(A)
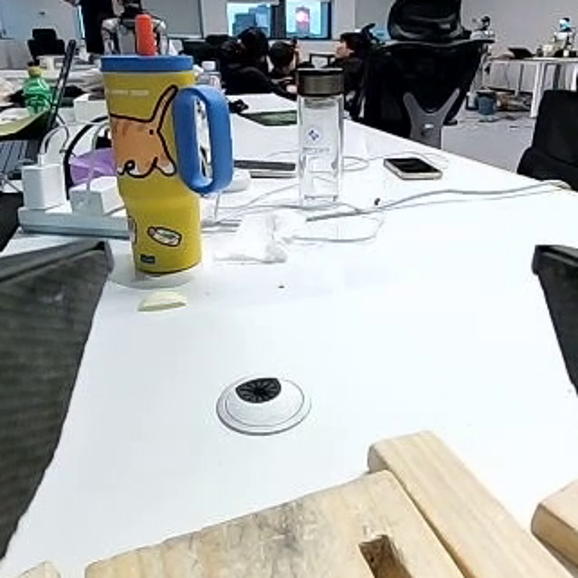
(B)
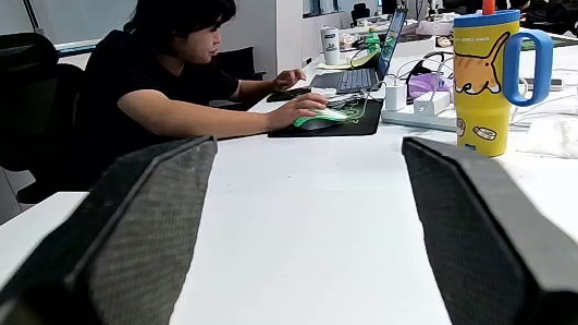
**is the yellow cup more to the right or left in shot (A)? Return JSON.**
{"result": "left"}

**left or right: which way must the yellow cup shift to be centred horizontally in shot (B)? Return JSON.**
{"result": "left"}

